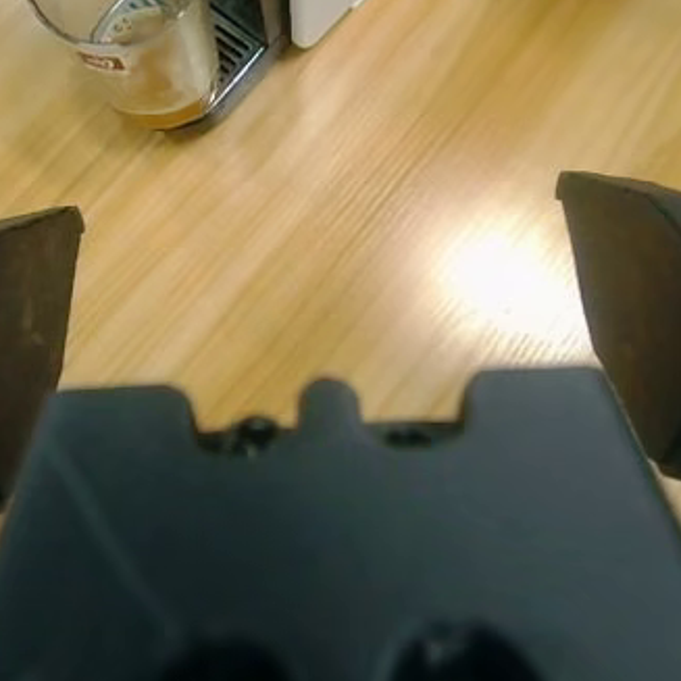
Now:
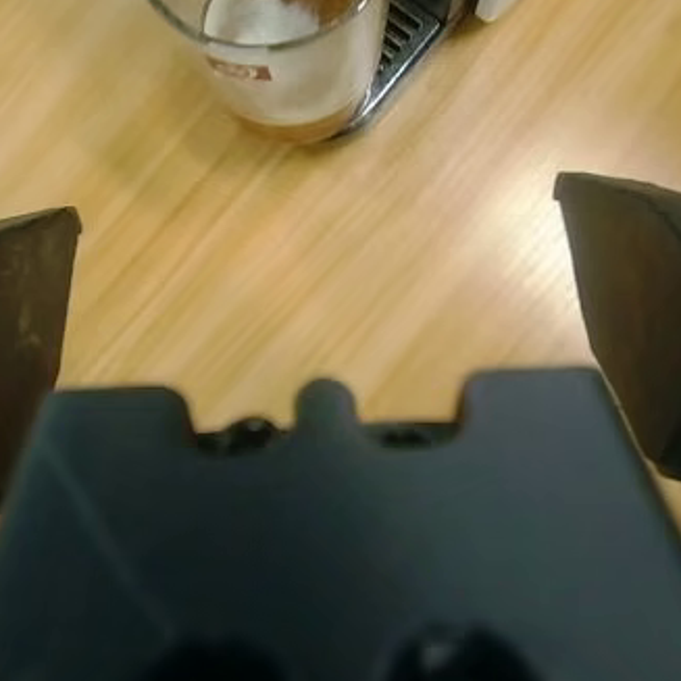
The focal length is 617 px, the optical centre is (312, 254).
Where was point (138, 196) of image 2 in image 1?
[42, 176]
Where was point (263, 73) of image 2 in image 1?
[118, 67]
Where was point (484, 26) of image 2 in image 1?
[303, 51]
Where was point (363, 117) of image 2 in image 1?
[211, 110]
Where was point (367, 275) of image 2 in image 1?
[219, 229]
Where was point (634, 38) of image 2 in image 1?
[408, 60]
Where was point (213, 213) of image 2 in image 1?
[101, 187]
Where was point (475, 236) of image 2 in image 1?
[298, 199]
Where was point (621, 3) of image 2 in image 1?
[400, 36]
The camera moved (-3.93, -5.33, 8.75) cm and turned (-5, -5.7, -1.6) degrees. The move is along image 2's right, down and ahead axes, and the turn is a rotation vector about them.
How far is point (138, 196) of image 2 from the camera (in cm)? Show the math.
Same point in image 1: (42, 176)
Lens distortion: small
With the camera's turn undone = (42, 176) rotated by (5, 5.7, 1.6) degrees = (112, 118)
Shift in y = 118 − 196 = -78 px
Pixels from centre = 118 − 254 = -136 px
Depth = (focal length × move down − pixels from centre × move ahead) ÷ shift = (617 × (-5.33) − (-136) × 8.75) ÷ (-78) = (-3288.61 − (-1190)) ÷ (-78) = -2098.61 ÷ (-78) = 26.9 cm
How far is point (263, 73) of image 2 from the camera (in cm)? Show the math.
Same point in image 1: (118, 67)
Lens distortion: small
With the camera's turn undone = (118, 67) rotated by (5, 5.7, 1.6) degrees = (185, 8)
Shift in x = 185 − 263 = -78 px
Pixels from centre = 185 − 312 = -127 px
Depth = (focal length × move right − pixels from centre × move ahead) ÷ shift = (617 × (-3.93) − (-127) × 8.75) ÷ (-78) = (-2424.81 − (-1111.25)) ÷ (-78) = -1313.56 ÷ (-78) = 16.8 cm
